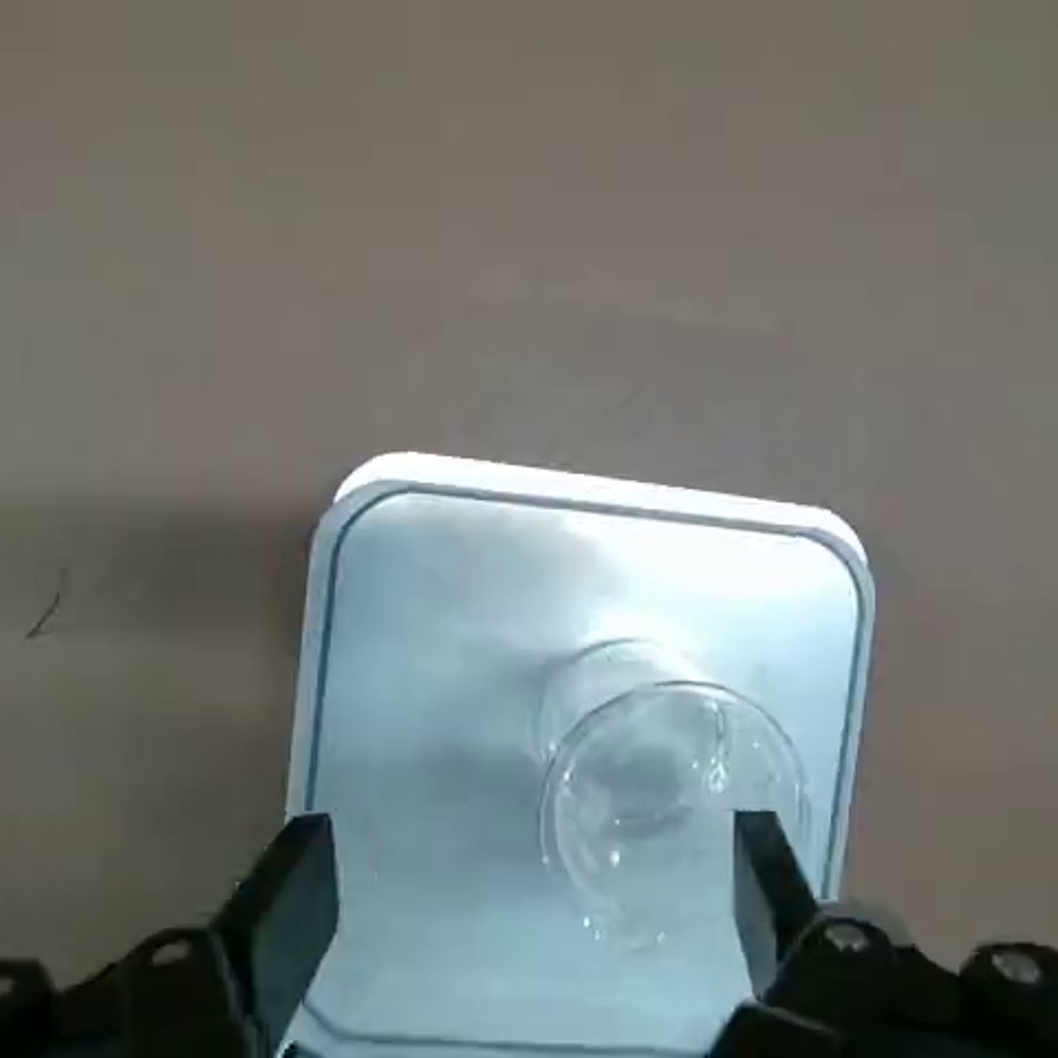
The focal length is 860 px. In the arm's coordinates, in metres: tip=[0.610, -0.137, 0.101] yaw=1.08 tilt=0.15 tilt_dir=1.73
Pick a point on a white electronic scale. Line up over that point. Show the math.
White electronic scale: at (430, 640)
Going straight down, the gripper lands at: (525, 744)
Gap right in the picture ≈ -0.023 m
Gap up in the picture ≈ 0.028 m
Picture right, in the arm's axes = (cos(yaw), sin(yaw)) = (cos(1.08), sin(1.08)) = (0.471, 0.882)
Picture up, in the arm's axes = (-sin(yaw), cos(yaw)) = (-0.882, 0.471)
Move = gap right × picture right + gap up × picture up = -0.023 × (0.471, 0.882) + 0.028 × (-0.882, 0.471) = (-0.036, -0.007) m
Target = tip + move = (0.610, -0.137) + (-0.036, -0.007) = (0.574, -0.144) m
Distance to move = √((-0.036)² + (-0.007)²) = 0.037 m
Lined up to begin with (within 0.02 m)? 0.037 ≥ 0.02, so no
